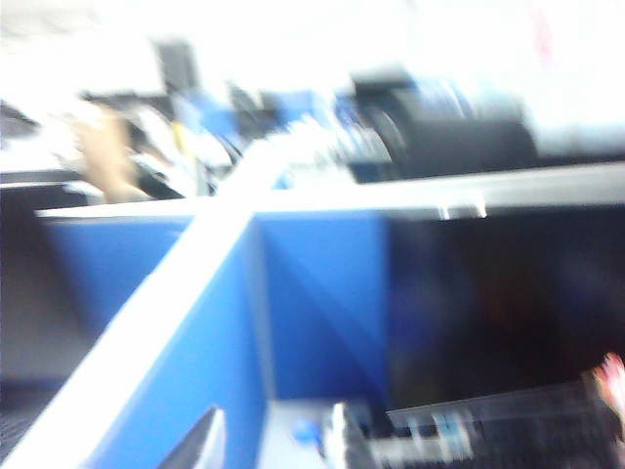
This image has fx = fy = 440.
1. What is the direct line distance between the spot at pixel x=594, y=398 and the spot at pixel x=443, y=243?
(A) 0.15 m
(B) 0.41 m
(C) 0.29 m
(D) 0.21 m
(B)
2. Work out how far the spot at pixel x=460, y=398 is from the camera's viewpoint.
(A) 0.35 m
(B) 0.73 m
(B)
3. The spot at pixel x=594, y=398 closer than 1.6 m to the lens?
(A) Yes
(B) No
(A)
4. What's the z-distance of the spot at pixel x=189, y=281 from the camera?
(A) 1.12 m
(B) 0.56 m
(B)
5. What margin of depth does the spot at pixel x=259, y=214 have over the spot at pixel x=443, y=243?
(A) 0.20 m
(B) 0.11 m
(C) 0.05 m
(A)
